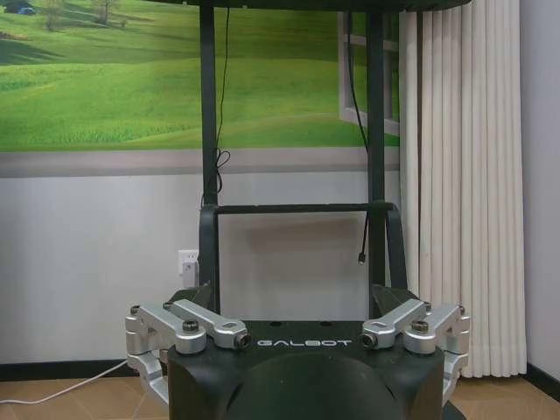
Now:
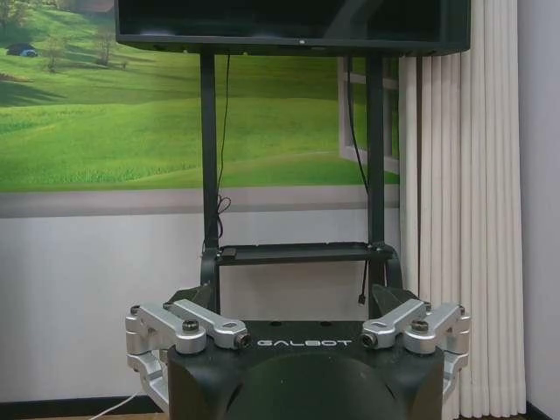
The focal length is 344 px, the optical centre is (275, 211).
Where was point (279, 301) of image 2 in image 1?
[279, 264]
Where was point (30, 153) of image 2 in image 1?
[28, 112]
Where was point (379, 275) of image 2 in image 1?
[380, 230]
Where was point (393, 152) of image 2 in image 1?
[393, 115]
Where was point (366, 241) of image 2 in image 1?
[366, 201]
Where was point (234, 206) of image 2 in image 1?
[233, 166]
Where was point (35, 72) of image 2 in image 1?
[33, 30]
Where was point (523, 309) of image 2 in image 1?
[524, 269]
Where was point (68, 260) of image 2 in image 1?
[66, 221]
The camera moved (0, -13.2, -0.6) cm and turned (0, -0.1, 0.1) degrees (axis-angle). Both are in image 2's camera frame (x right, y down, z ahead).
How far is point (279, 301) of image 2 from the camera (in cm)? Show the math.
Match in image 1: (279, 264)
Lens distortion: small
With the camera's turn undone = (279, 264) rotated by (0, 0.1, -0.1) degrees = (280, 264)
Parallax in y = 264 - 301 = -37 px
Pixels from centre = 264 - 211 = 53 px
Depth = (focal length * move down - pixels from centre * move ahead) / parallax = (344 * (-13.2) - 53 * (-0.6)) / (-37) = (-4540.8 - (-31.8)) / (-37) = -4509 / (-37) = 121.9 cm
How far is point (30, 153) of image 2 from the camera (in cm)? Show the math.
Match in image 1: (28, 112)
Lens distortion: small
With the camera's turn undone = (28, 112) rotated by (0, 0.1, -0.1) degrees = (29, 113)
Parallax in y = 113 - 153 = -40 px
Pixels from centre = 113 - 211 = -98 px
Depth = (focal length * move down - pixels from centre * move ahead) / parallax = (344 * (-13.2) - (-98) * (-0.6)) / (-40) = (-4540.8 - 58.8) / (-40) = -4599.6 / (-40) = 115.0 cm
